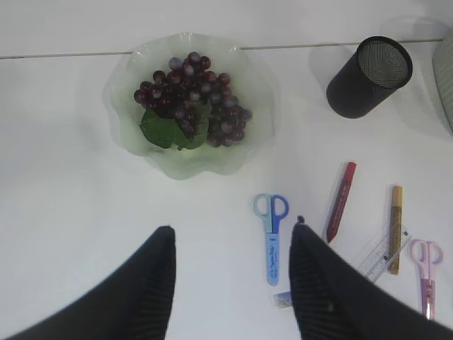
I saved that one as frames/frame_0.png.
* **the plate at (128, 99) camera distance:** 470 millimeters
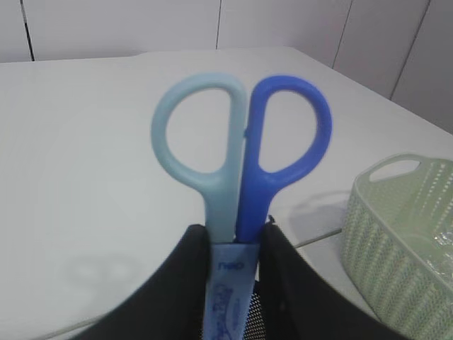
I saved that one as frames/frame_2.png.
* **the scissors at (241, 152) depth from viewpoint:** 103 millimeters
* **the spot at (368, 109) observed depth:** 660 millimeters
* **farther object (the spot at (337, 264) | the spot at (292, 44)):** The spot at (292, 44)
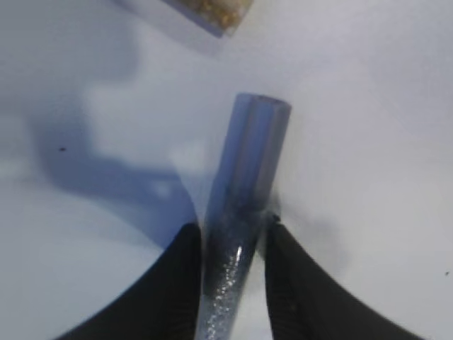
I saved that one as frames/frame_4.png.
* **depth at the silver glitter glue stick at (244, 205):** 102 millimeters
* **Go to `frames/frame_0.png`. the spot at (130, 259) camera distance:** 94 millimeters
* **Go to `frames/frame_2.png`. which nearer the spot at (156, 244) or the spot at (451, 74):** The spot at (156, 244)
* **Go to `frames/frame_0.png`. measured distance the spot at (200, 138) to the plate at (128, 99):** 110 millimeters
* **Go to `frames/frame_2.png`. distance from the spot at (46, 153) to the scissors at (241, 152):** 402 millimeters
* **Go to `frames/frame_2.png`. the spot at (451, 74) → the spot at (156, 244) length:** 1061 millimeters
